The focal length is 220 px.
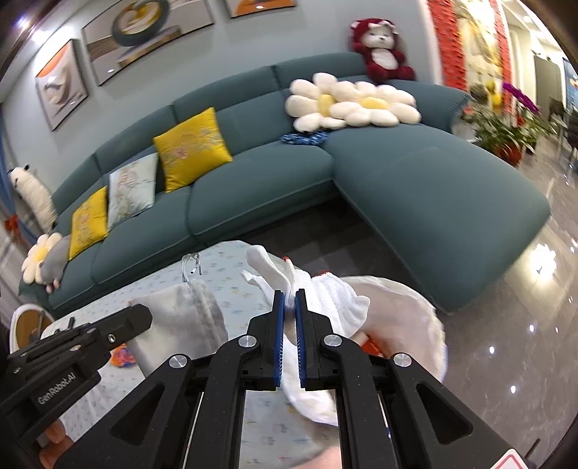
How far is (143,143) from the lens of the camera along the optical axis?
3.811 ft

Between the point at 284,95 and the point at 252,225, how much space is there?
0.93 metres

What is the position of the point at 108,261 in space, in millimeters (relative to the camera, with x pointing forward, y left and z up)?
(888, 953, -99)

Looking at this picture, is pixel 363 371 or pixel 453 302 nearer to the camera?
pixel 363 371

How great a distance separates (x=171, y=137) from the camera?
43.23 inches

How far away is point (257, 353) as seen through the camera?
75 mm

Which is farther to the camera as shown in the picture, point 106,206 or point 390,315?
point 106,206

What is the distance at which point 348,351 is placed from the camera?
0.239ft

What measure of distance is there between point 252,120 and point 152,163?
67.7 centimetres

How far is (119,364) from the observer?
1.182 ft

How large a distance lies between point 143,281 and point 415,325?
0.71 m

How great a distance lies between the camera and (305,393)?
0.25m

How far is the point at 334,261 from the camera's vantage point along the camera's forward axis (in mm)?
1011

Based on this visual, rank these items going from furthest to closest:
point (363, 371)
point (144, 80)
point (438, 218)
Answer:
point (144, 80) → point (438, 218) → point (363, 371)

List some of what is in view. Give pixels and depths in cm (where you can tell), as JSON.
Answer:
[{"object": "glossy stone floor", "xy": [523, 324]}, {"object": "teal sofa", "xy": [274, 194], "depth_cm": 92.8}, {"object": "white bin bag", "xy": [408, 310], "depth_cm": 34.1}, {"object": "grey cloth pouch", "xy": [188, 317]}, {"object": "white knitted glove", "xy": [325, 292]}]

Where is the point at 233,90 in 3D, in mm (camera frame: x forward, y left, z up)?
(1169, 366, 979)

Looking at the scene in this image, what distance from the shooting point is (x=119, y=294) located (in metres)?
0.56

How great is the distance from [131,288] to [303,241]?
0.83 metres
